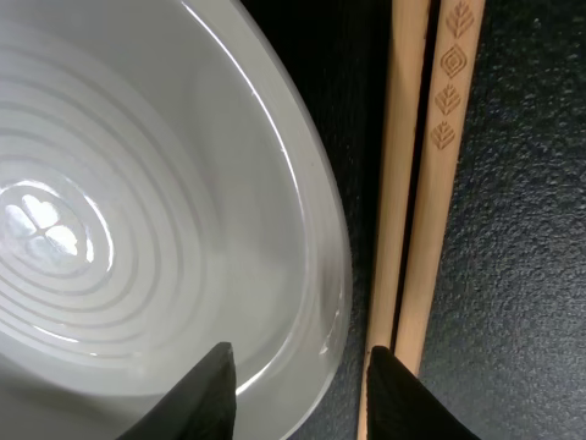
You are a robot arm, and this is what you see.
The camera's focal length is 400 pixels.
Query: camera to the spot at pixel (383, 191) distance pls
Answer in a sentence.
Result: The spot at pixel (383, 191) appears at a camera distance of 9.2 cm.
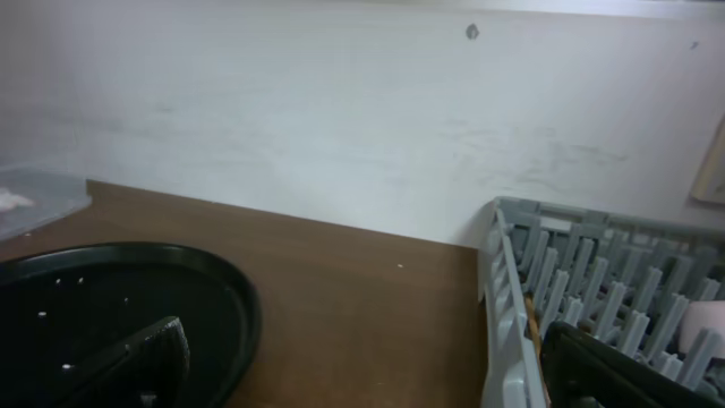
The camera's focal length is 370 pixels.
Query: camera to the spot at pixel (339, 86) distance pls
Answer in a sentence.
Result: The spot at pixel (339, 86) appears at a camera distance of 59.3 cm.
